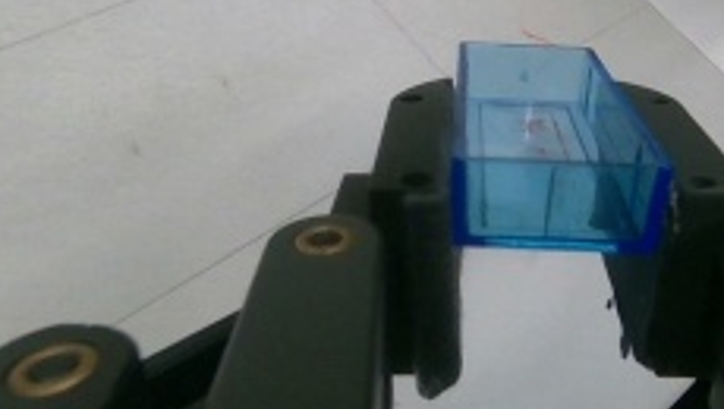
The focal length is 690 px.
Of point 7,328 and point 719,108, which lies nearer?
point 7,328

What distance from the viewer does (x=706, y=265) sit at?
8.5 centimetres

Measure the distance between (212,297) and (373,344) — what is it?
130 mm

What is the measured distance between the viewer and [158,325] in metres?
0.183

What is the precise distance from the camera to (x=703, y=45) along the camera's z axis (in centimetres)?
24.5

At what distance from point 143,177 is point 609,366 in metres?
0.141

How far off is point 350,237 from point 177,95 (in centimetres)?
14.8

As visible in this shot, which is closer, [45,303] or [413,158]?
[413,158]

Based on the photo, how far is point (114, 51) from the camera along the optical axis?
222 mm

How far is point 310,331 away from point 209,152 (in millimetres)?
149

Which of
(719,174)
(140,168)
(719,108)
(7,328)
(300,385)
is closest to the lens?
(300,385)

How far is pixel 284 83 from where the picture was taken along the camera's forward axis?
0.222 meters

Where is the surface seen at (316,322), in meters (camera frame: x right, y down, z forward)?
(-0.004, 0.011, 0.068)

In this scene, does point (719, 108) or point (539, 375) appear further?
point (719, 108)

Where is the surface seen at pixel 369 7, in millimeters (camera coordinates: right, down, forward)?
(4, -68, 240)

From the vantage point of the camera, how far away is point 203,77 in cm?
22.1

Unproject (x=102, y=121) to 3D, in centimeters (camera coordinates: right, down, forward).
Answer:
(-7.2, -2.4, 21.1)

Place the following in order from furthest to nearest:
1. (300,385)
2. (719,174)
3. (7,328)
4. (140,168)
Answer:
(140,168), (7,328), (719,174), (300,385)

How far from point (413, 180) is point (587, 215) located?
2.4 cm

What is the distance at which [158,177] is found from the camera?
0.203 metres

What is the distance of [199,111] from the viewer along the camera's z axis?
0.704ft

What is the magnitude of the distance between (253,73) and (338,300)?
6.40 inches

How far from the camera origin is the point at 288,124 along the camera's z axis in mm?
215
